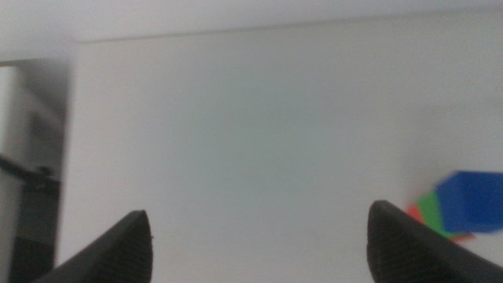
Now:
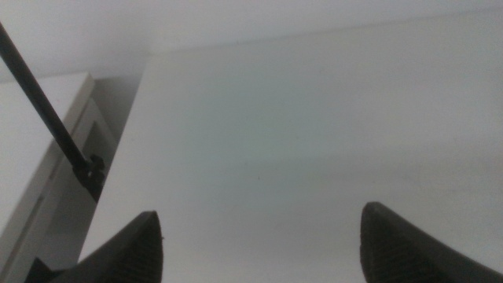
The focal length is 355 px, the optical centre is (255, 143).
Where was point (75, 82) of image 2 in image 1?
[5, 88]
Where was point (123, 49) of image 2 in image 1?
[51, 42]
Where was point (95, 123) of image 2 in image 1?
[35, 114]
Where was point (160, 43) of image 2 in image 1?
[92, 38]
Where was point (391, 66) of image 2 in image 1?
[324, 97]
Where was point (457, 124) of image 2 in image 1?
[365, 181]
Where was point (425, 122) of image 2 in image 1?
[340, 176]
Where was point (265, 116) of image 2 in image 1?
[205, 156]
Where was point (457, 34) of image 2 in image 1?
[392, 54]
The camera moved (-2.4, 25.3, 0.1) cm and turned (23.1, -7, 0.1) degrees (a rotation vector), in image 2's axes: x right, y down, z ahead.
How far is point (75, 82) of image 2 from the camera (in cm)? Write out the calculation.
Match in image 1: (5, 88)
Lens distortion: small
Without the rotation = (5, 88) rotated by (-23.1, 7, -0.1) degrees = (61, 233)
Shift in y = 233 − 82 = 151 px
Pixels from centre = 233 − 143 = 90 px
Depth = (focal length × move down − pixels from centre × move ahead) ÷ shift = (355 × 25.3 − 90 × 0.1) ÷ 151 = (8981.5 − 9) ÷ 151 = 8972.5 ÷ 151 = 59.4 cm
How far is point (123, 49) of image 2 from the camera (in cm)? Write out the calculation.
Match in image 1: (51, 42)
Lens distortion: small
Without the rotation = (51, 42) rotated by (-23.1, 7, -0.1) degrees = (110, 190)
Shift in y = 190 − 49 = 141 px
Pixels from centre = 190 − 143 = 47 px
Depth = (focal length × move down − pixels from centre × move ahead) ÷ shift = (355 × 25.3 − 47 × 0.1) ÷ 141 = (8981.5 − 4.7) ÷ 141 = 8976.8 ÷ 141 = 63.7 cm
